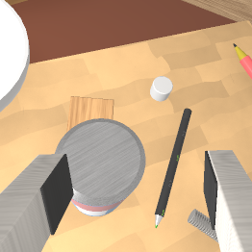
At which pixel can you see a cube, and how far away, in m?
(88, 110), 0.269 m

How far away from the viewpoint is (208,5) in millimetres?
1379

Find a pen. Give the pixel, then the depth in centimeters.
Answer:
[172,167], 28.8 centimeters

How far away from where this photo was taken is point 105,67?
1.103 feet

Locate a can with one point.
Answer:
(102, 163)

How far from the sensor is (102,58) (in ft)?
1.118

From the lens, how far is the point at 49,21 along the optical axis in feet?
1.159

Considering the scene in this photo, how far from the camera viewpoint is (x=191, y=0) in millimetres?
1376

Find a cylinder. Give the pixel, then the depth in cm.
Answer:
[161, 88], 30.9 cm

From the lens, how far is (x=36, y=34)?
0.345 m

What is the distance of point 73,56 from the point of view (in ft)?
1.106
